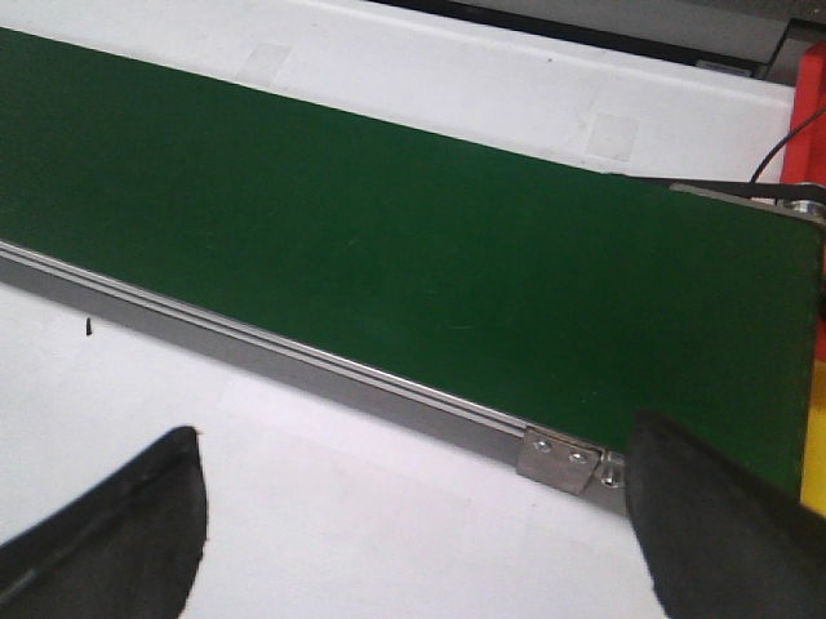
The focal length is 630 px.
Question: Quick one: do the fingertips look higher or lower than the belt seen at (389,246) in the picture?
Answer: In the picture, the fingertips appear lower than the belt seen at (389,246).

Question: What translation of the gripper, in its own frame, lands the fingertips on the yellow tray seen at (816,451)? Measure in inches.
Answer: It's 8.1in to the right, 4.8in down and 7.3in forward.

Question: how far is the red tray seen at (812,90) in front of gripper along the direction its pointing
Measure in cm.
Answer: 34.0cm.

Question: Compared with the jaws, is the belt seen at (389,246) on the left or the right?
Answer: Should be left.

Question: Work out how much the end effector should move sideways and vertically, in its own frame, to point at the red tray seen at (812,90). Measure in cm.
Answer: To center the red tray seen at (812,90) on the tool axis, the gripper moves 25.6cm to the right and 4.9cm up.

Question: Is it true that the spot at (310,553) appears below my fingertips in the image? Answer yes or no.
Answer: Yes.

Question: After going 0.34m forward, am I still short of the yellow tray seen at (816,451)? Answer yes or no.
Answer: No

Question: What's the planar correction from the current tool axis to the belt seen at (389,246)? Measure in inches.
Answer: To line the gripper up with the belt seen at (389,246) in its own frame, it should move 0.6in to the left and 0.8in down.

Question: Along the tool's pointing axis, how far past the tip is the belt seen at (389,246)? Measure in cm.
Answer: Looks like 21.9cm.

